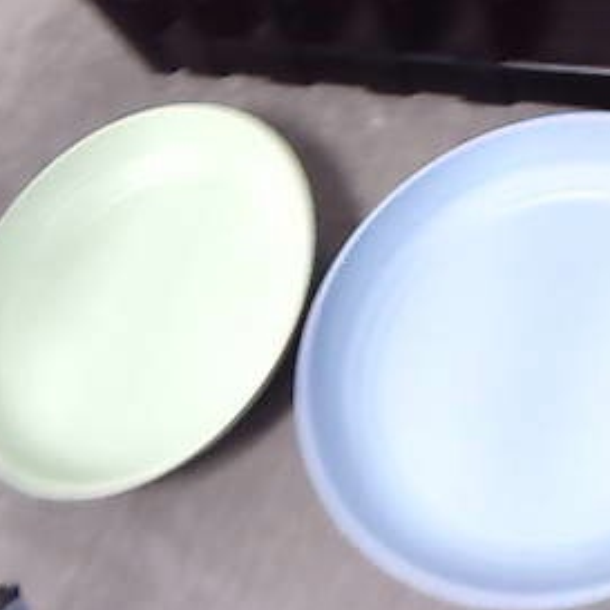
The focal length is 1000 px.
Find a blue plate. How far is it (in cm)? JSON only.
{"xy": [561, 356], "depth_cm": 39.9}
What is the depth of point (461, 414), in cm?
40.8
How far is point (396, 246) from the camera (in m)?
0.437
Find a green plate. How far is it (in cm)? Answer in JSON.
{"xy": [135, 298], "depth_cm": 49.8}
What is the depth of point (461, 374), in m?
0.415
